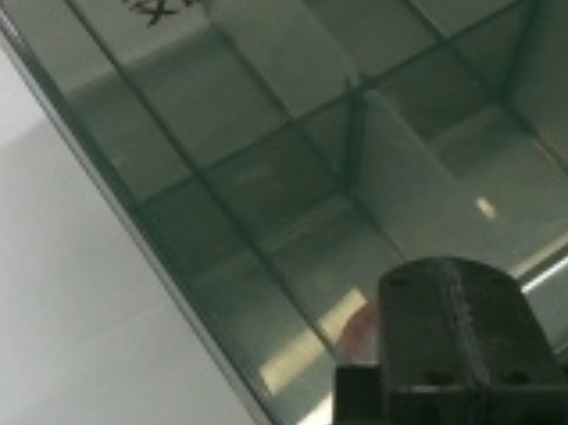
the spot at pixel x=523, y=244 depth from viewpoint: 17.8 centimeters
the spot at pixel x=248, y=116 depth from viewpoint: 15.4 centimeters
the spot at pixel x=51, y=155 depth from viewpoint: 19.7 centimeters
